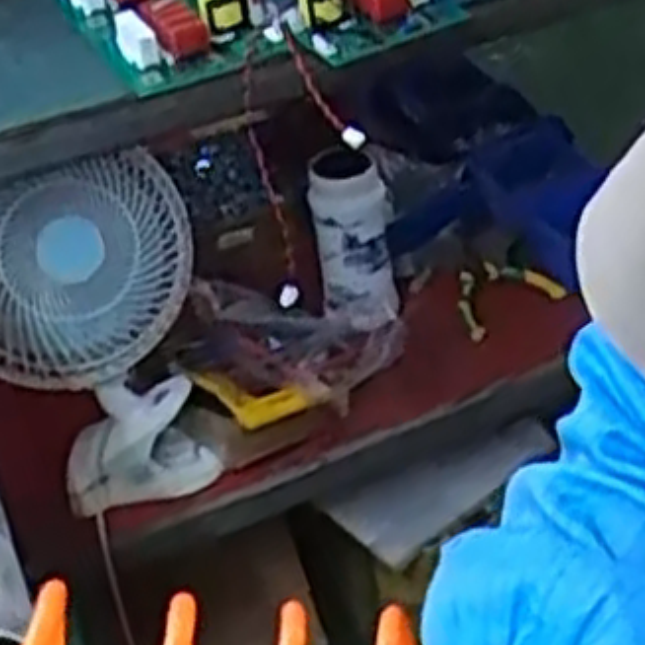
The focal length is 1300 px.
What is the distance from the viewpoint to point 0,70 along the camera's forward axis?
0.968m

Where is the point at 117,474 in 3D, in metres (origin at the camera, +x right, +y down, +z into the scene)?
(-0.176, 0.129, 1.151)

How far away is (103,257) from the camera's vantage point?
1044mm

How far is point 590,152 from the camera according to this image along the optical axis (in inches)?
57.25

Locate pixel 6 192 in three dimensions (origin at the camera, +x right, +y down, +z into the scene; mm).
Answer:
(-232, -97, 967)

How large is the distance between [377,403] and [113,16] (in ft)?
1.430

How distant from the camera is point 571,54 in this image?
1.421 meters

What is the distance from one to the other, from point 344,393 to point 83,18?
407 millimetres

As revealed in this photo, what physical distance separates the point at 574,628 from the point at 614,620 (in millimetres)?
12

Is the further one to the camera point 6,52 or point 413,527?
point 413,527

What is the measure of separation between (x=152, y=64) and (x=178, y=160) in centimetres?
49.4

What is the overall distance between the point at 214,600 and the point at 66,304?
1.093 ft

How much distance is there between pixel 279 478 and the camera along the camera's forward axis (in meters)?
1.180

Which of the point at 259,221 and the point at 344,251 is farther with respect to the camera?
the point at 259,221

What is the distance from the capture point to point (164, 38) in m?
0.916

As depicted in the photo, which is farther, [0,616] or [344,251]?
[344,251]

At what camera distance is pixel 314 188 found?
4.088ft

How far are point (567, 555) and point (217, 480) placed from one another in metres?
0.778

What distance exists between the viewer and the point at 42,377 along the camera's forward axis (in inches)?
42.21

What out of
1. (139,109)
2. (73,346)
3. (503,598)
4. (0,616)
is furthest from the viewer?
(73,346)

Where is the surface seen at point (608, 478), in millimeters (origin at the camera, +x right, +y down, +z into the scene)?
(94, 51, 426)

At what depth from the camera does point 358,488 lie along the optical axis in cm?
131.6

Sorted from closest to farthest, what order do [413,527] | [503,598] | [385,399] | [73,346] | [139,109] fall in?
[503,598]
[139,109]
[73,346]
[385,399]
[413,527]
